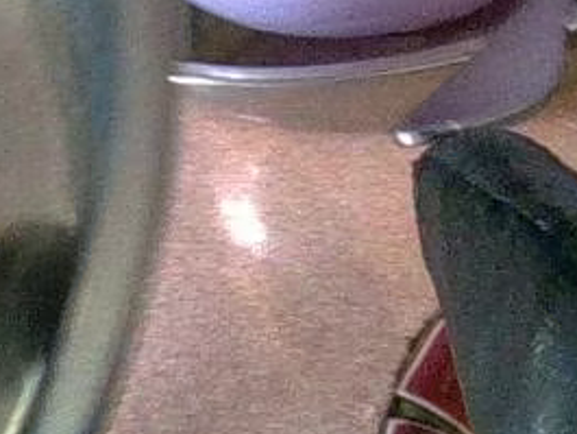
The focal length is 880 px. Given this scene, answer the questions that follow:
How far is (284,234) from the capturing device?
0.189m

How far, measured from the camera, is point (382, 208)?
0.613 ft

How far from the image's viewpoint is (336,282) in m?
0.176

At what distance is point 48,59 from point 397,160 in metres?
0.100

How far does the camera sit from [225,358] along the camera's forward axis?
16.9 cm

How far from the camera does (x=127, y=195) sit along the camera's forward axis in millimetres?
71

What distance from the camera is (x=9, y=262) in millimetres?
104

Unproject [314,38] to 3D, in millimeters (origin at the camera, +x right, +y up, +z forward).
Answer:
(6, 41, 203)

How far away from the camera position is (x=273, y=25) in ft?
0.640

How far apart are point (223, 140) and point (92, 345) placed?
0.153 meters

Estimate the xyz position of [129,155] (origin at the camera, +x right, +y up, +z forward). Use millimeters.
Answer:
(-13, 5, 72)

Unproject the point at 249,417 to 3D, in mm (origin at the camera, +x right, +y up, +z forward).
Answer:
(-7, -35, 159)

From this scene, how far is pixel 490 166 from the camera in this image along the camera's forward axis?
9.2cm

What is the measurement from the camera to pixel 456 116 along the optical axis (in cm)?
14.9
